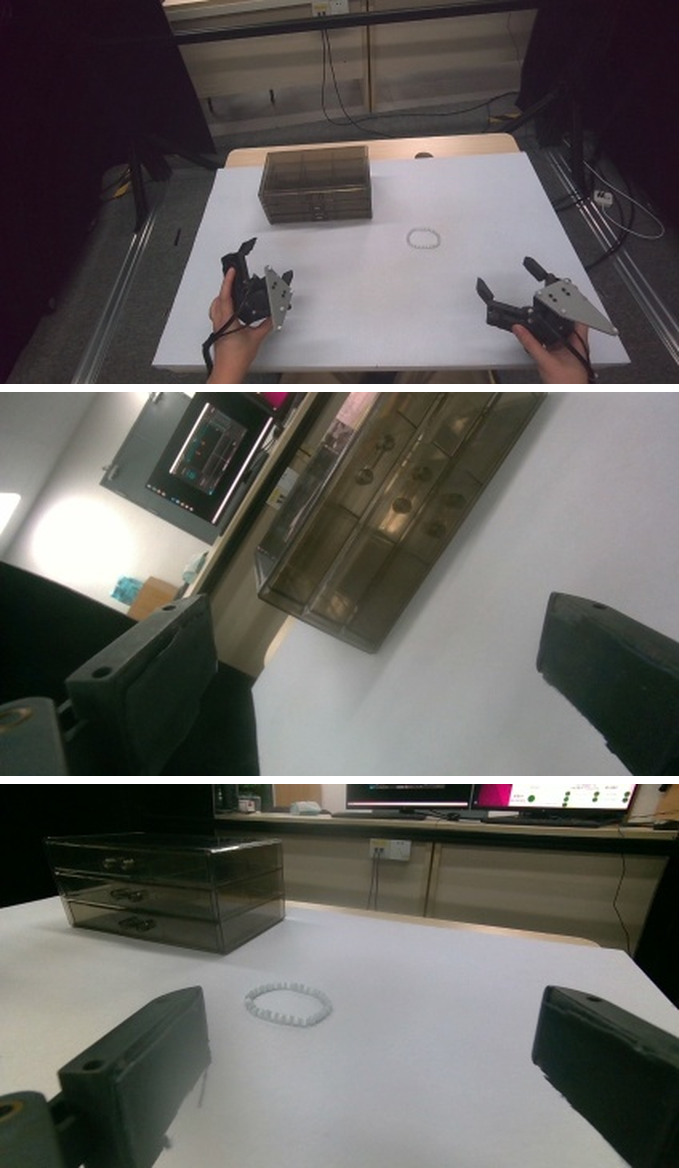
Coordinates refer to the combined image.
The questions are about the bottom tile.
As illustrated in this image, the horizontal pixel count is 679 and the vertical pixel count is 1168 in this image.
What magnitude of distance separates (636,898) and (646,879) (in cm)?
6.7

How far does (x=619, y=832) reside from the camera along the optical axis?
3.811 ft

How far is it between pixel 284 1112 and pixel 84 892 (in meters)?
0.380

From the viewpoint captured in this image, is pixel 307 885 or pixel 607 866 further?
pixel 307 885

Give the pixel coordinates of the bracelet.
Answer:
(287,1003)

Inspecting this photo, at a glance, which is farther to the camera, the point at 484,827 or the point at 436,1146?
the point at 484,827

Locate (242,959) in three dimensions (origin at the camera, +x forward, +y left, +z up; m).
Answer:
(0.353, 0.098, 0.016)

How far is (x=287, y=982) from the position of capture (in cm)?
30.5

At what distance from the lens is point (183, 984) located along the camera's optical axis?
30.3 centimetres

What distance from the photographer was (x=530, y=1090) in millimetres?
198

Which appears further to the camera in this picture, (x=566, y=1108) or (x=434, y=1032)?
(x=434, y=1032)

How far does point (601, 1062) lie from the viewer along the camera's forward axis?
0.070 m

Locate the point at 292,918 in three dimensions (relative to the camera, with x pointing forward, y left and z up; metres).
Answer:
(0.473, 0.063, 0.078)

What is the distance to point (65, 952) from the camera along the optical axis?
1.182 feet

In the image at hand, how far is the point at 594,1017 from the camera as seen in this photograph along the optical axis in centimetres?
7.3

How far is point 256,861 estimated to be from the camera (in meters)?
0.382

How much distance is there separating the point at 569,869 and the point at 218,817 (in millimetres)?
1369

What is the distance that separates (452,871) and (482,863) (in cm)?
11.6
